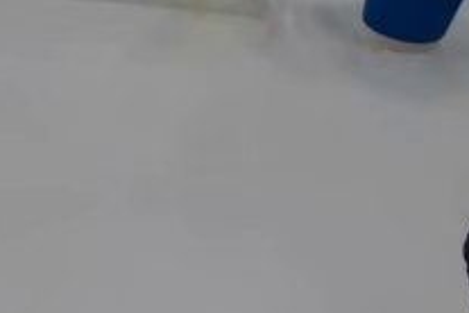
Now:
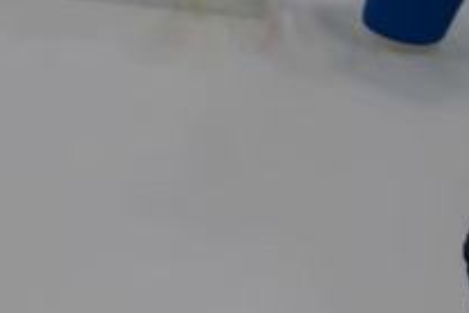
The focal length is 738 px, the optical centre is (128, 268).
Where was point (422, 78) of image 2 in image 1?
[422, 76]
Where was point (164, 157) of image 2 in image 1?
[163, 156]
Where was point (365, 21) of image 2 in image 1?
[366, 19]
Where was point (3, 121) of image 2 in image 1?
[2, 120]
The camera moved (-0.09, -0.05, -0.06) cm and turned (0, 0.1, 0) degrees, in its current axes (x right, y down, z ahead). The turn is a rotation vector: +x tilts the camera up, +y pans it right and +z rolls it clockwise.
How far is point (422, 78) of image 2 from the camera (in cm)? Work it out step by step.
Same point in image 1: (422, 76)
Lens distortion: small
Corrected for the turn = (422, 76) rotated by (0, -0.1, 0) degrees = (421, 76)
Disparity in y = 76 - 78 = -2 px, too small to triangulate
Depth by eye ≈ 47.9 cm
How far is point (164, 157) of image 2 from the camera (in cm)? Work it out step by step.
Same point in image 1: (163, 156)
Lens distortion: small
Corrected for the turn = (163, 156) rotated by (0, -0.1, 0) degrees = (162, 156)
Disparity in x = 162 - 164 = -2 px, too small to triangulate
Depth by eye ≈ 38.8 cm
